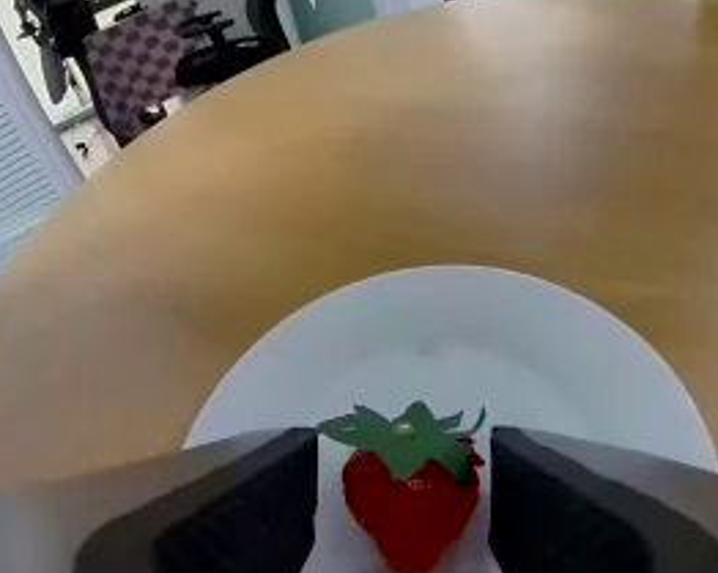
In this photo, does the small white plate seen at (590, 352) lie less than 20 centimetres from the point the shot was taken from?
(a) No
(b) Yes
(b) Yes
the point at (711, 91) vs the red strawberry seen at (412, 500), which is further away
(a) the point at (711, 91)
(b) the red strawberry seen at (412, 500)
(a) the point at (711, 91)
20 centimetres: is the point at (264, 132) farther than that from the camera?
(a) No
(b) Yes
(b) Yes
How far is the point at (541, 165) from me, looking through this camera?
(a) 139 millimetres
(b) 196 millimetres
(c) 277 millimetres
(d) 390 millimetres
(b) 196 millimetres
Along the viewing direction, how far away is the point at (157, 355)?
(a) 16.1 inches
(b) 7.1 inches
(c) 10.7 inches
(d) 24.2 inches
(b) 7.1 inches
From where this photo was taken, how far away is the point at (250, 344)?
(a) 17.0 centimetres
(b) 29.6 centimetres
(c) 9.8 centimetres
(a) 17.0 centimetres
